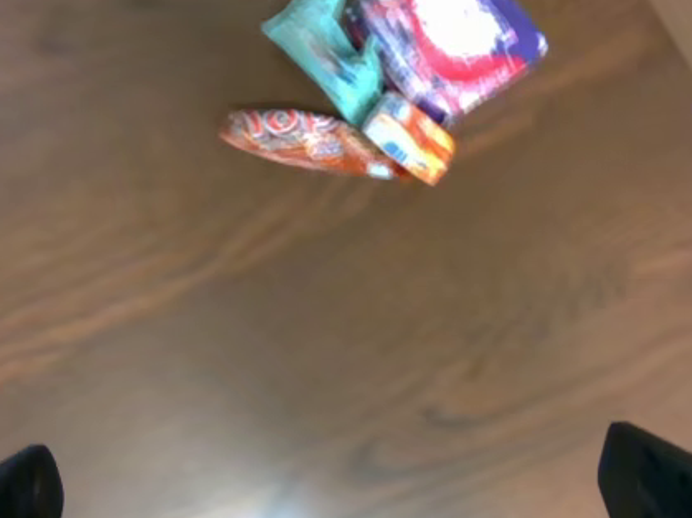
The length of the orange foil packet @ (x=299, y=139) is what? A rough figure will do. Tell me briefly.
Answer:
5 inches.
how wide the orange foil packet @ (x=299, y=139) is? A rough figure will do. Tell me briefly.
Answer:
Something like 2 inches.
